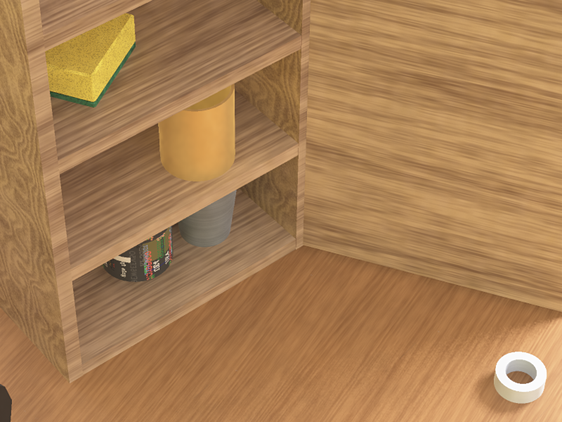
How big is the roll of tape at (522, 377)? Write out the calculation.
Physical span ≈ 4.9 cm
Endpoints: (495, 372), (544, 382)
Span in pixels = sqrt((544 - 495)^2 + (382 - 372)^2) = 50 px
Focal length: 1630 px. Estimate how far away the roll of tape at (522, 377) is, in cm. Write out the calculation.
Depth = focal length * physical span / span in pixels = 1630 * 4.9 / 50 = 159.7 cm
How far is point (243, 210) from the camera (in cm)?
179.1
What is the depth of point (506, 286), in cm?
171.3
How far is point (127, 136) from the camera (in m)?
1.477
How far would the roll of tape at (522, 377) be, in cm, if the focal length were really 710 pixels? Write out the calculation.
Depth = focal length * physical span / span in pixels = 710 * 4.9 / 50 = 69.6 cm
